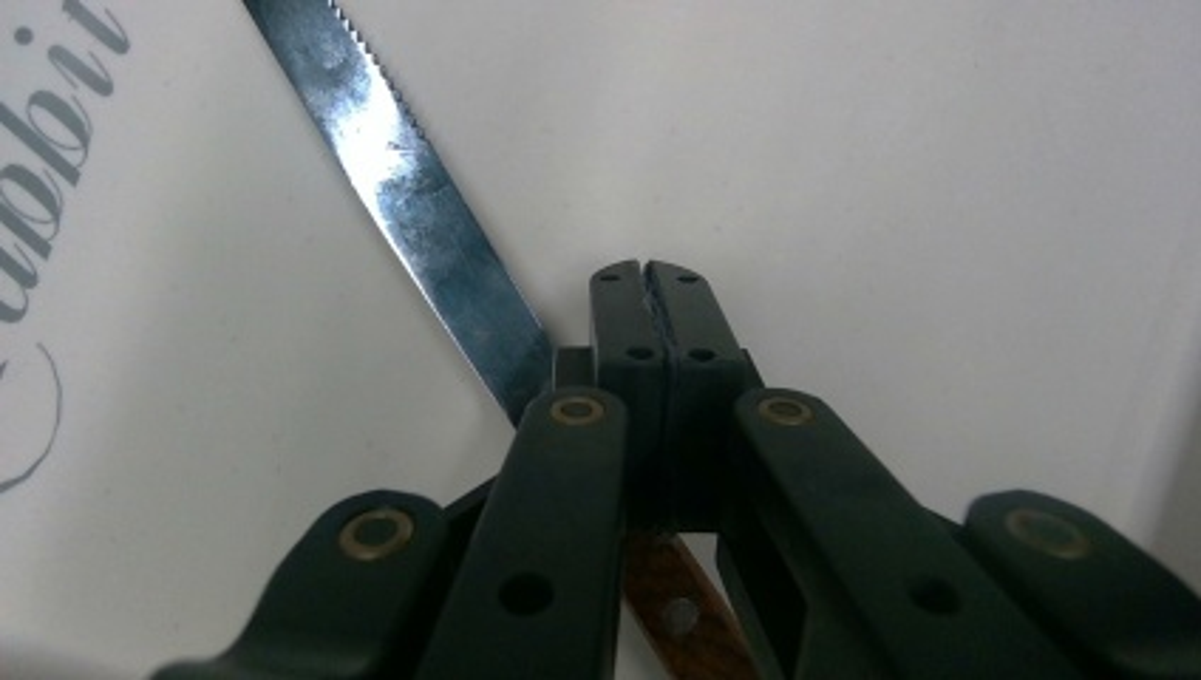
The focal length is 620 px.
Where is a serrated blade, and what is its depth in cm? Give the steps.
Position in the image: (395, 171)
Edges: (371, 217), (446, 170)
Apparent size = sqrt((446 - 371)^2 + (217 - 170)^2) = 89 px
Actual size ≈ 1.6 cm
Distance = focal length * actual size / apparent size = 620 * 1.6 / 89 = 11.1 cm
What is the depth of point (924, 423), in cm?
11.6
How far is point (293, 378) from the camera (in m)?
0.109
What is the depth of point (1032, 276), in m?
0.118
